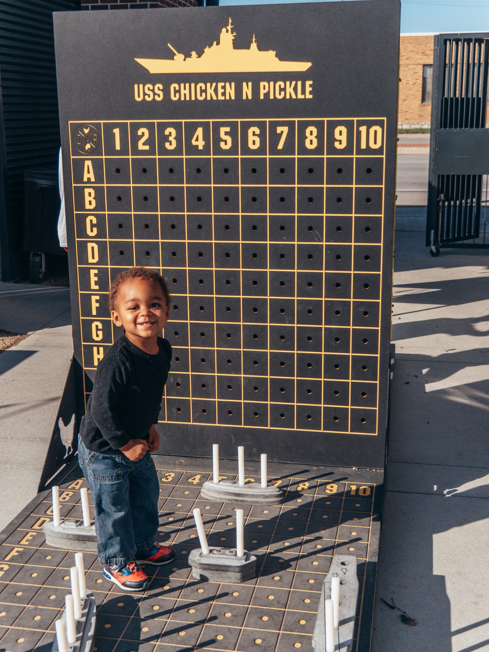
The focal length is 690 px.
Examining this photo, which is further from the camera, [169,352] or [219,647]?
[169,352]

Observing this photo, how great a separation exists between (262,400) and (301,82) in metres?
1.87

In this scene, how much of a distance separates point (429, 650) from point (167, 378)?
1.71 m

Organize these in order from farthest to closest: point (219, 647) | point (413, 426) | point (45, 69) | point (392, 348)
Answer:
point (45, 69), point (392, 348), point (413, 426), point (219, 647)

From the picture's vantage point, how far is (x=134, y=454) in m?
3.12

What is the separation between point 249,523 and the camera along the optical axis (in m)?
3.74

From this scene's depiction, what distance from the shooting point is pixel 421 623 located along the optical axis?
123 inches

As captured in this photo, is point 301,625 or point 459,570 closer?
point 301,625

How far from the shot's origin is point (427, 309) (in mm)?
8508

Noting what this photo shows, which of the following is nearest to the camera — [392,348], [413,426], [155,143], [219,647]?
[219,647]

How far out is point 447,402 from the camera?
570 centimetres

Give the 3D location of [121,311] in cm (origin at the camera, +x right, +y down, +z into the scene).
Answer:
(-56, -7, 313)

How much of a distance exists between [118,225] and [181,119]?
2.44 feet

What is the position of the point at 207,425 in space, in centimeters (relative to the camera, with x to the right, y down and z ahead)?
(-24, 63, 438)

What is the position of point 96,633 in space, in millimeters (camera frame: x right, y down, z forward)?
(-620, 1289, 2904)

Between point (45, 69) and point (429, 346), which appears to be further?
point (45, 69)

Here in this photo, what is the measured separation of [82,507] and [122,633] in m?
0.91

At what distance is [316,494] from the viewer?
4.00 meters

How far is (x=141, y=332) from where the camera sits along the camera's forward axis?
309 cm

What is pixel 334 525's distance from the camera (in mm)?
3713

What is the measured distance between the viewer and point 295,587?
3207mm

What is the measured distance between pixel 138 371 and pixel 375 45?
214 cm

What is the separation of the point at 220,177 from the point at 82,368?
1526mm
